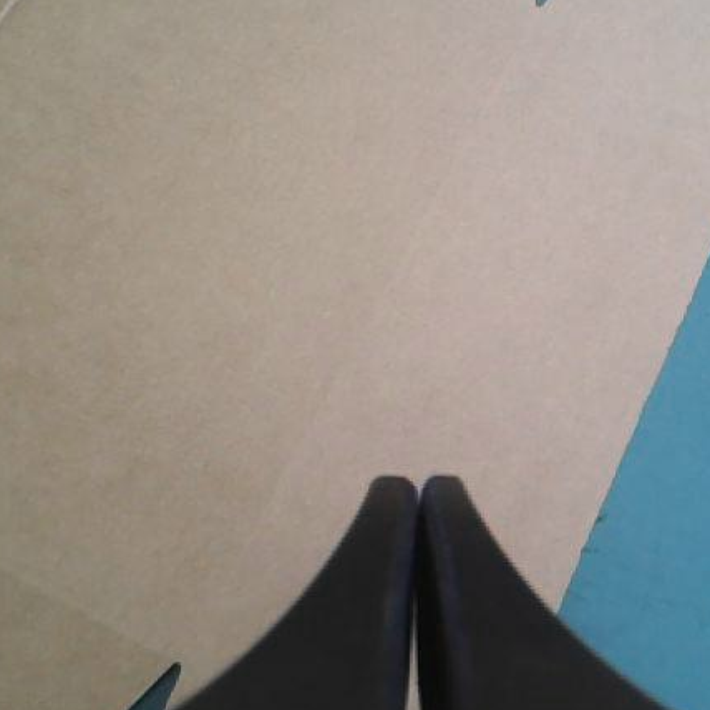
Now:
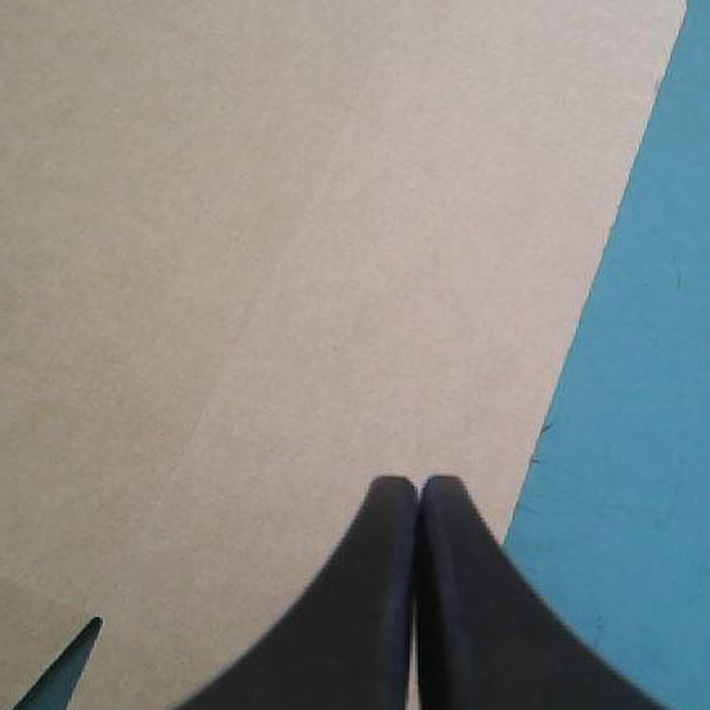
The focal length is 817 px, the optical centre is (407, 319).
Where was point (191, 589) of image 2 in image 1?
hidden
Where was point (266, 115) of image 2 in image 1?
[354, 195]
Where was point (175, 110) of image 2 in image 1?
[271, 187]
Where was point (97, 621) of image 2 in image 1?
[177, 666]
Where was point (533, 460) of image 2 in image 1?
[585, 549]
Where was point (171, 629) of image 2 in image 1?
hidden
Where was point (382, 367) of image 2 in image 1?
[447, 449]
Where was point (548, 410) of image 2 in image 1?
[602, 504]
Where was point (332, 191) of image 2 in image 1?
[411, 274]
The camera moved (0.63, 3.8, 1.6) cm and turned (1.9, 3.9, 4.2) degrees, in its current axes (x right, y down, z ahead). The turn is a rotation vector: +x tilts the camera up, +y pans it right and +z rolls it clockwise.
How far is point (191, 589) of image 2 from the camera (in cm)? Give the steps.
Same point in image 1: hidden, so can't triangulate
Depth ≈ 23.8 cm
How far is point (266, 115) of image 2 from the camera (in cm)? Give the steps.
Same point in image 1: (354, 195)
Lens distortion: small
With the camera's turn undone = (354, 195) rotated by (-1.9, -3.9, -4.2) degrees = (290, 228)
Disparity in y = 228 − 115 = 113 px
Pixels from centre = 228 − 319 = -91 px
Depth = (focal length × move down − pixels from centre × move ahead) ÷ disparity = (817 × 3.8 − (-91) × 1.6) ÷ 113 = (3104.6 − (-145.6)) ÷ 113 = 3250.2 ÷ 113 = 28.8 cm
